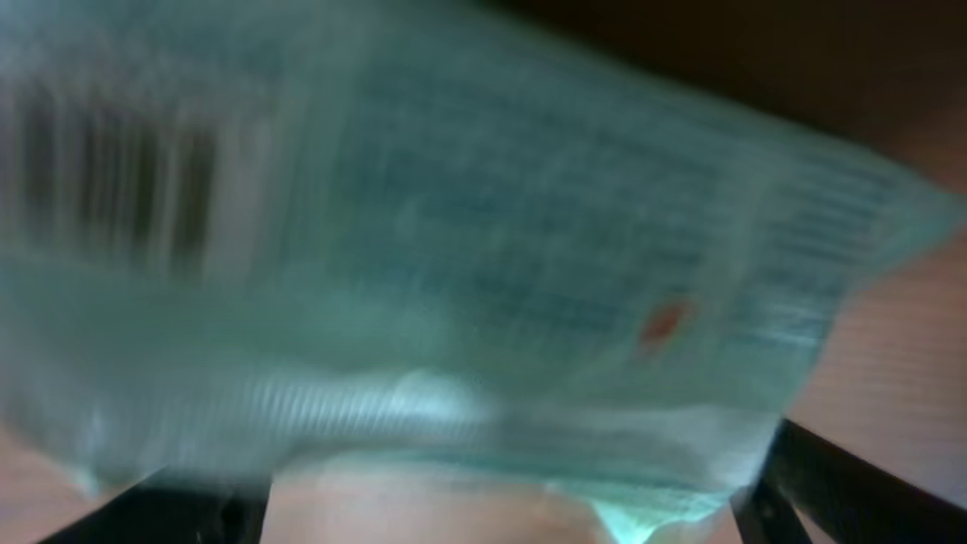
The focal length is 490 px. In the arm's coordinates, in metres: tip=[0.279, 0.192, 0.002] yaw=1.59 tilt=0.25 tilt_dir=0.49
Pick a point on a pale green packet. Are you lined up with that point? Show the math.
Pale green packet: at (478, 195)
Spot straight below the gripper: (470, 388)
Gap right in the picture ≈ 0.001 m
Gap up in the picture ≈ 0.048 m
Picture right, in the arm's axes = (cos(yaw), sin(yaw)) = (cos(1.59), sin(1.59)) = (-0.019, 1.000)
Picture up, in the arm's axes = (-sin(yaw), cos(yaw)) = (-1.000, -0.019)
Move = gap right * picture right + gap up * picture up = 0.001 * (-0.019, 1.000) + 0.048 * (-1.000, -0.019) = (-0.048, 0.000) m
Target = tip + move = (0.279, 0.192) + (-0.048, 0.000) = (0.231, 0.192) m
Distance to move = sqrt((-0.048)^2 + 0.000^2) = 0.048 m
Lined up (within 0.02 m)? 0.048 >= 0.02, so no
